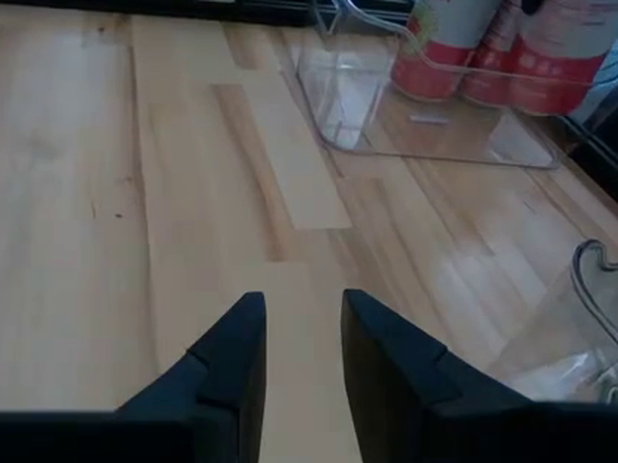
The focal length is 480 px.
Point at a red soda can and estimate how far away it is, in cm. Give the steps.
Location: (570, 34)
Edges: (540, 10), (609, 49)
Size in pixels = sqrt((609 - 540)^2 + (49 - 10)^2) = 79 px
True size: about 5.8 cm
Distance from the camera = focal length * true size / size in pixels = 480 * 5.8 / 79 = 35.2 cm
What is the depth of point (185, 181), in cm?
32.7
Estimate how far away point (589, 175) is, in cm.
42.1
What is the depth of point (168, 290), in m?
0.26
